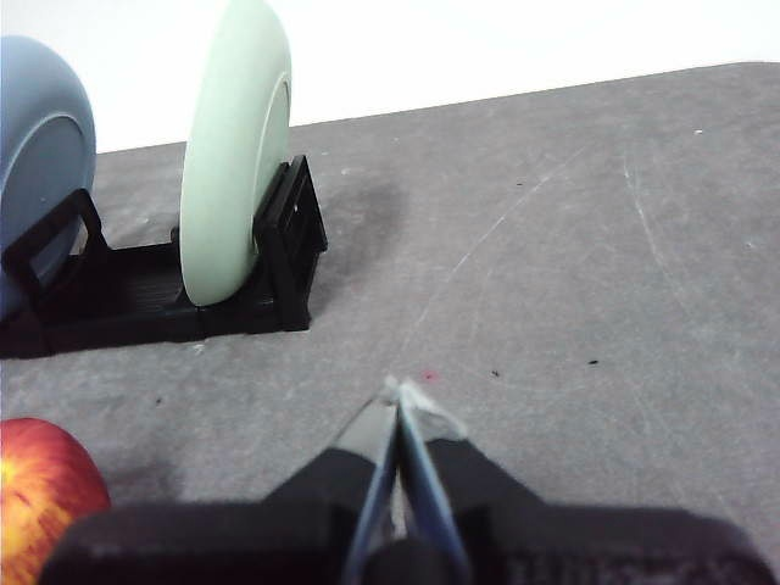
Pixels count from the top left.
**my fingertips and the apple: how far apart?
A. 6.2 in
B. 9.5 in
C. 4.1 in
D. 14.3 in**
A.

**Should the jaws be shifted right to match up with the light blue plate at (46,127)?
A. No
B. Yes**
A.

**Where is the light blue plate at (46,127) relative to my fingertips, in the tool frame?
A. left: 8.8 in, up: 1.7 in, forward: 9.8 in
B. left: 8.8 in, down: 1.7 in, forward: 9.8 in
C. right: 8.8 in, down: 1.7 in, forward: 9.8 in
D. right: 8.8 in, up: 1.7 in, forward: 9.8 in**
A.

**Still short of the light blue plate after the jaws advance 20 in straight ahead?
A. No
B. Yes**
A.

